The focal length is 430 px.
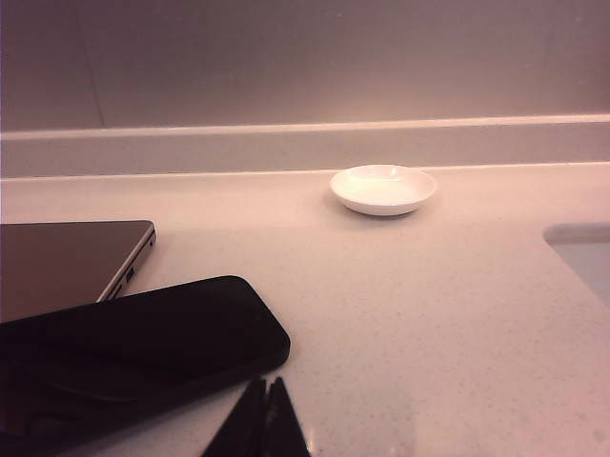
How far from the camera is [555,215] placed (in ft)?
1.31

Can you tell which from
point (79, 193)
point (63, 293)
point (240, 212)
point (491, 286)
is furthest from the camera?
point (79, 193)

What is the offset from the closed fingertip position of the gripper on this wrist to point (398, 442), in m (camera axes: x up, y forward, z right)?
(-0.062, 0.105, 0.050)

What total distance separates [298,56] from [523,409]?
399 millimetres

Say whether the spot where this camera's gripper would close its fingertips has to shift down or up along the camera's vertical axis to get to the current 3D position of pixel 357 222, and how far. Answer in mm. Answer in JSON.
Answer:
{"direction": "up", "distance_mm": 42}

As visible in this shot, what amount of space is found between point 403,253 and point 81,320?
230 mm

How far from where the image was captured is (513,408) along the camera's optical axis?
0.22m

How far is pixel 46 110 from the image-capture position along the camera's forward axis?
0.50 metres

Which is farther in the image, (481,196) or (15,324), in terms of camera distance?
(481,196)

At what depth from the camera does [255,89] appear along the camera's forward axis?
49.3 cm

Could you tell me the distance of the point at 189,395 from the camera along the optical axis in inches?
8.61

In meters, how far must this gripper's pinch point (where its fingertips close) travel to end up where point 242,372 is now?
0.14

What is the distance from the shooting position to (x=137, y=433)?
208 mm

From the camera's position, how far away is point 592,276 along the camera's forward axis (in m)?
0.32

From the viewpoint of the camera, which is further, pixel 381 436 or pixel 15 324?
pixel 15 324

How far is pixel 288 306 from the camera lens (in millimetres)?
292

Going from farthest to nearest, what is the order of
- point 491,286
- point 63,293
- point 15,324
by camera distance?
point 491,286
point 63,293
point 15,324

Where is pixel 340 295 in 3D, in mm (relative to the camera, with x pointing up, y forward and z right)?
(-47, 300, 21)

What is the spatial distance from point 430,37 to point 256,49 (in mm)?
187

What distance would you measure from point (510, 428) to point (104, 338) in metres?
0.21

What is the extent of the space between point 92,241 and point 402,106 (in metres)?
0.36

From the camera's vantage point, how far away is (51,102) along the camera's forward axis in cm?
49.8

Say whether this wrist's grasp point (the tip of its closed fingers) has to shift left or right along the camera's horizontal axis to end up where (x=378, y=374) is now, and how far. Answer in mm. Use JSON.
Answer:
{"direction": "right", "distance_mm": 46}

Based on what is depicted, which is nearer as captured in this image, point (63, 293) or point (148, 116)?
point (63, 293)

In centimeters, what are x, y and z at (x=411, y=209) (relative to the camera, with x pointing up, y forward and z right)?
(1.6, 39.3, 9.1)

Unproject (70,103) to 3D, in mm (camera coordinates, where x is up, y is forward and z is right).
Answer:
(142, 498, -275)

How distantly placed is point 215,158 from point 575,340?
0.40m
